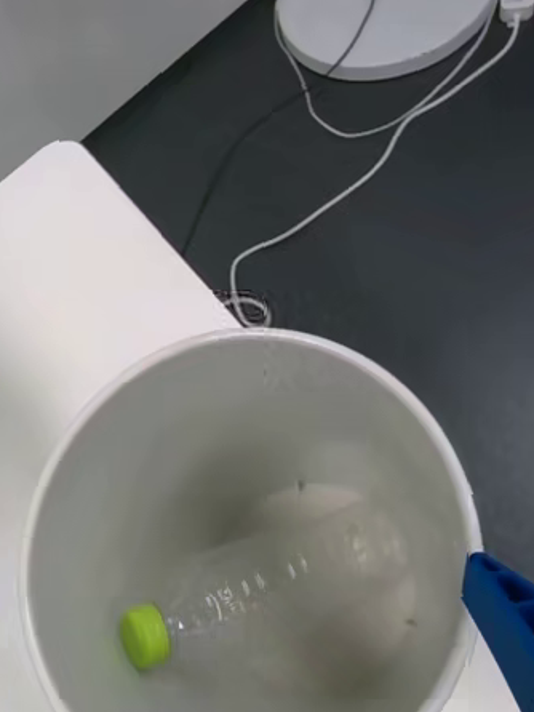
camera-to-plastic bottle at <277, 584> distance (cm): 36.7
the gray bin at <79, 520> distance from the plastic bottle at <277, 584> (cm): 12.4
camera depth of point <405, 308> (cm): 133.1
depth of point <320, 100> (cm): 163.2
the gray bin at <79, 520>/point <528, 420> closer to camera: gray bin at <79, 520>
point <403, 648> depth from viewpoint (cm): 41.9
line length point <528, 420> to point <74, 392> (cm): 89.1
